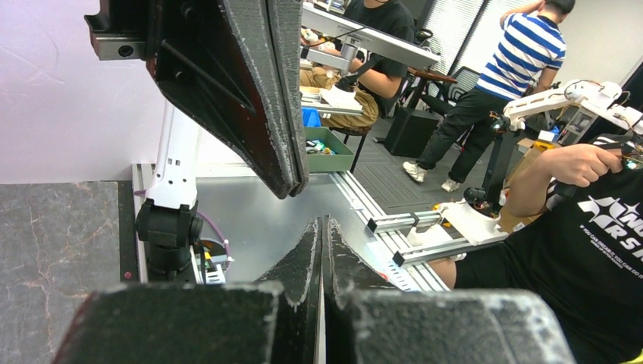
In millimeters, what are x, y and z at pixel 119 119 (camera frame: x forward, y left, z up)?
(672, 429, 131)

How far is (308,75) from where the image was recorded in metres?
1.556

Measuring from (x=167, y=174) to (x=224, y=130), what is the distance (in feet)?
1.148

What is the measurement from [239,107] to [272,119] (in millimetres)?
20

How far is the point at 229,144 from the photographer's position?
0.144 m

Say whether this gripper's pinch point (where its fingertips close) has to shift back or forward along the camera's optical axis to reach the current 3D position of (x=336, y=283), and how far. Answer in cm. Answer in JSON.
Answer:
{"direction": "back", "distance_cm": 7.6}

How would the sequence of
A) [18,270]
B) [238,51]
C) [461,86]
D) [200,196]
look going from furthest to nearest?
[461,86] > [200,196] > [18,270] > [238,51]

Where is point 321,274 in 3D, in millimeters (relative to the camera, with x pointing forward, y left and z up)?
(85, 1, -24)

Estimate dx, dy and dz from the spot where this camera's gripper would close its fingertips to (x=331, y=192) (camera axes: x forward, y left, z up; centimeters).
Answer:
(76.2, -1.5, -1.0)

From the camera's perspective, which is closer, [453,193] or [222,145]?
[222,145]

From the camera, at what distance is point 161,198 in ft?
1.494

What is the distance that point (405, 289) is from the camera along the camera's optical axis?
67.9 cm

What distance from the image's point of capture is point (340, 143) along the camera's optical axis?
1050mm

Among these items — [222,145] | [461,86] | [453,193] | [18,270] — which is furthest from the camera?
[461,86]

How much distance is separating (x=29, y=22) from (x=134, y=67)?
152 mm

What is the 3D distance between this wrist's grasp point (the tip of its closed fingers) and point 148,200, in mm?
393

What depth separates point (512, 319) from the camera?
31 mm

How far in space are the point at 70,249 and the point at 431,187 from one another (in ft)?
9.265

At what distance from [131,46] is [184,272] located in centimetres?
48.7

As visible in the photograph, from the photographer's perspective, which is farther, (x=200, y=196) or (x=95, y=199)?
(x=200, y=196)

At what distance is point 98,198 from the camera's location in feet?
2.092

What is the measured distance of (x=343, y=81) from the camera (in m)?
1.458

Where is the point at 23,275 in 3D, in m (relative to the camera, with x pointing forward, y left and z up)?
(0.475, 0.444, -0.136)

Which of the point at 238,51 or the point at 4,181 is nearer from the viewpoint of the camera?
the point at 238,51

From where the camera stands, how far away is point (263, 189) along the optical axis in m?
0.828

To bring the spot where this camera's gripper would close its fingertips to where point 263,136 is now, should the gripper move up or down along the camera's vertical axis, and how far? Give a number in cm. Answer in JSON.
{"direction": "up", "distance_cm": 3.7}

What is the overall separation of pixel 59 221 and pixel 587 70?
438.7 centimetres
